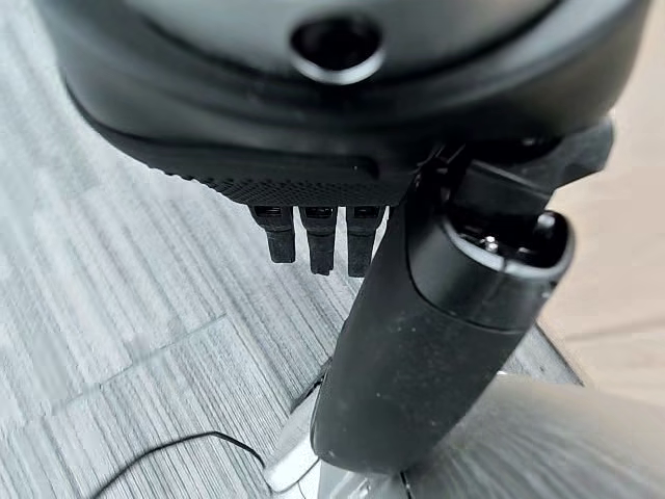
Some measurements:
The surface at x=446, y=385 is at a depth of 8cm.
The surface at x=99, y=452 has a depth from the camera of 52cm.
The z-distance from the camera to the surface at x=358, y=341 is 9cm.
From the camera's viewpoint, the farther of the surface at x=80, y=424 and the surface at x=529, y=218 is the surface at x=80, y=424.
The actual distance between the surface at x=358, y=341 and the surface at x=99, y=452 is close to 67cm.
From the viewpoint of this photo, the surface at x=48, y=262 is 59cm away.
